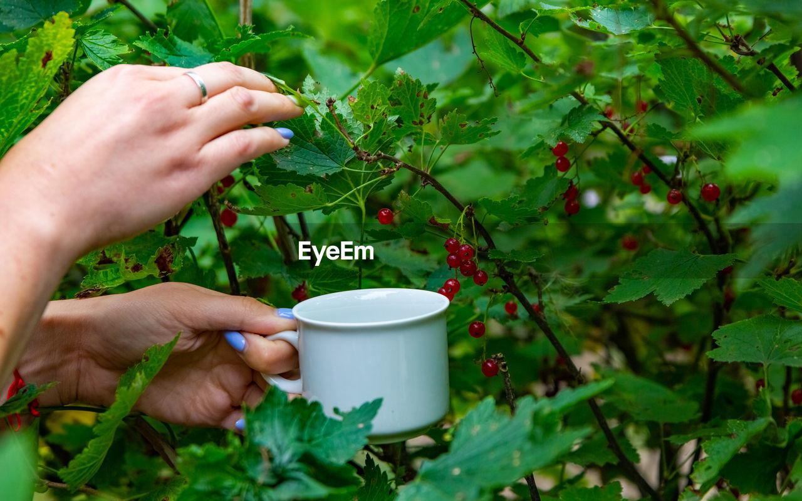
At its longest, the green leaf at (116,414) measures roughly 9.2 cm.
